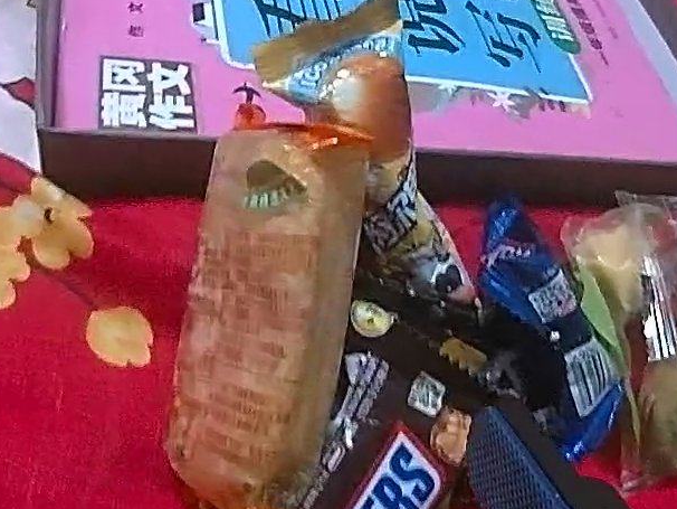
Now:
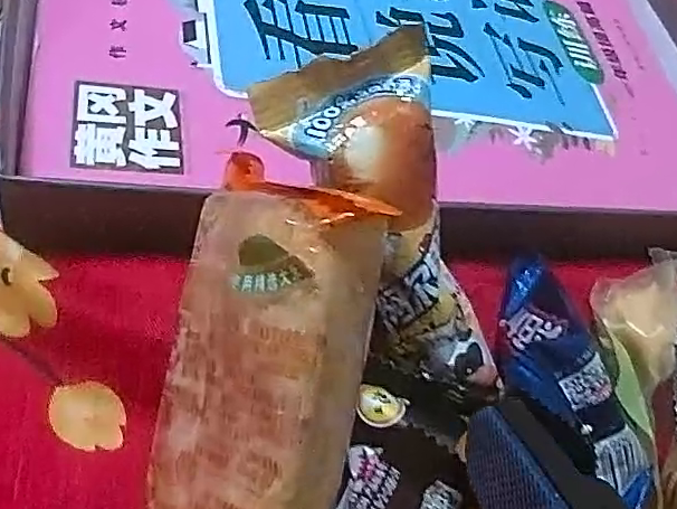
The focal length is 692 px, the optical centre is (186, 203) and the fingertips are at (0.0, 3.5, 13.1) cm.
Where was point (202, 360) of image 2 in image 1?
[218, 271]
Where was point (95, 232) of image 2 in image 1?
[124, 177]
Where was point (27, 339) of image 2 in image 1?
[66, 270]
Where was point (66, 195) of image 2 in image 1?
[100, 144]
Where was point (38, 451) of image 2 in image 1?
[77, 367]
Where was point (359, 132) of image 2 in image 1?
[343, 82]
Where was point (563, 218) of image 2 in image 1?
[535, 164]
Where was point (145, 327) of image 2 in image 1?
[168, 257]
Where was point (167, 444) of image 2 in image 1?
[190, 347]
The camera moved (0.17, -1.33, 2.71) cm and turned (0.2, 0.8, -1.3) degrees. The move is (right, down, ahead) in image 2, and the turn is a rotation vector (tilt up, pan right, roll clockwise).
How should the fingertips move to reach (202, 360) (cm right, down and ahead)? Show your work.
In image 1: (218, 271)
Lens distortion: small
Without the rotation = (218, 271) rotated by (-0.2, -0.8, 1.3) degrees = (207, 274)
Parallax in y = 274 − 360 = -86 px
Pixels from centre = 274 − 203 = 71 px
Depth = (focal length × move down − pixels from centre × move ahead) ÷ parallax = (692 × (-1.33) − 71 × 2.71) ÷ (-86) = (-920.36 − 192.41) ÷ (-86) = -1112.77 ÷ (-86) = 12.9 cm
Right of the camera = (x − centre x) × depth ÷ focal length = (202 − 186) × 12.9 ÷ 692 = 0.3 cm
Down from the camera = (y − centre y) × depth ÷ focal length = (360 − 203) × 12.9 ÷ 692 = 2.9 cm
From the fingertips = (right, down, depth) − fingertips = (0.3, 2.9, 12.9) − (0.0, 3.5, 13.1) = (0.3, -0.6, -0.2) cm
Between the fingers? yes
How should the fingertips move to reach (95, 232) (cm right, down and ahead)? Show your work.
In image 1: (124, 177)
Lens distortion: small
Without the rotation = (124, 177) rotated by (-0.2, -0.8, 1.3) degrees = (115, 178)
Parallax in y = 178 − 232 = -54 px
Pixels from centre = 178 − 203 = -25 px
Depth = (focal length × move down − pixels from centre × move ahead) ÷ parallax = (692 × (-1.33) − (-25) × 2.71) ÷ (-54) = (-920.36 − (-67.75)) ÷ (-54) = -852.61 ÷ (-54) = 15.8 cm
Right of the camera = (x − centre x) × depth ÷ focal length = (95 − 186) × 15.8 ÷ 692 = -2.1 cm
Down from the camera = (y − centre y) × depth ÷ focal length = (232 − 203) × 15.8 ÷ 692 = 0.7 cm
From the fingertips = (right, down, depth) − fingertips = (-2.1, 0.7, 15.8) − (0.0, 3.5, 13.1) = (-2.1, -2.8, 2.7) cm
Between the fingers? no
